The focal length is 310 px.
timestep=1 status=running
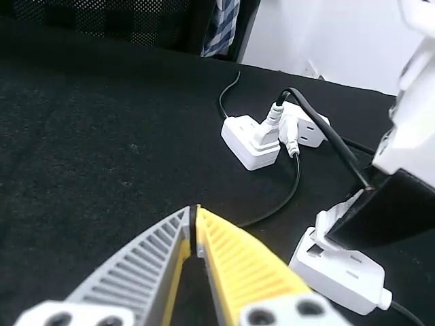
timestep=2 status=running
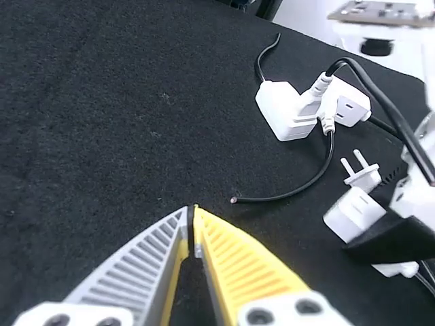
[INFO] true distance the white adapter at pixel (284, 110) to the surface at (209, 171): 3.1 inches.
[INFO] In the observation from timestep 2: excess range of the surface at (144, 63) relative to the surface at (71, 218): 3.5 inches.
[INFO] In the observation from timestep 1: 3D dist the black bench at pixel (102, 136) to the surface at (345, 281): 7.5 inches.
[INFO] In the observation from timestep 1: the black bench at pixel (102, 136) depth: 9.4 inches.
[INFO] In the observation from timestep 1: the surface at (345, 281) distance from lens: 6.6 inches.
